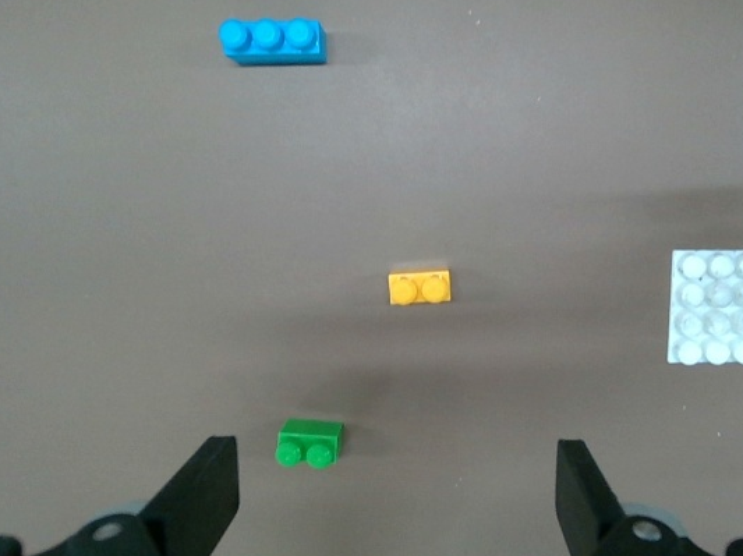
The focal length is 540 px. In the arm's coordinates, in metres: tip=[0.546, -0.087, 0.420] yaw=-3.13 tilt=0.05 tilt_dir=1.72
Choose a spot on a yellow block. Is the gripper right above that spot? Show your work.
Yellow block: at (409, 286)
Going straight down, the gripper lands at: (422, 252)
Offset right in the image: about -0.013 m
Offset up in the image: about -0.028 m
Image right, in the arm's axes = (cos(yaw), sin(yaw)) = (cos(-3.13), sin(-3.13)) = (-1.000, -0.012)
Image up, in the arm's axes = (-sin(yaw), cos(yaw)) = (0.012, -1.000)
Move = offset right * image right + offset up * image up = -0.013 * (-1.000, -0.012) + (-0.028) * (0.012, -1.000) = (0.013, 0.028) m
New position = tip + move = (0.546, -0.087) + (0.013, 0.028) = (0.559, -0.059) m
Distance to move = sqrt(0.013^2 + 0.028^2) = 0.031 m
Lined up (within 0.02 m)? 0.031 >= 0.02, so no
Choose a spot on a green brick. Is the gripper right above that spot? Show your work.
Green brick: at (312, 442)
Going straight down, the gripper lands at: (422, 252)
Offset right in the image: about -0.117 m
Offset up in the image: about -0.192 m
Image right, in the arm's axes = (cos(yaw), sin(yaw)) = (cos(-3.13), sin(-3.13)) = (-1.000, -0.012)
Image up, in the arm's axes = (-sin(yaw), cos(yaw)) = (0.012, -1.000)
Move = offset right * image right + offset up * image up = -0.117 * (-1.000, -0.012) + (-0.192) * (0.012, -1.000) = (0.115, 0.193) m
New position = tip + move = (0.546, -0.087) + (0.115, 0.193) = (0.661, 0.106) m
Distance to move = sqrt(0.115^2 + 0.193^2) = 0.225 m
Lined up (within 0.02 m)? 0.225 >= 0.02, so no
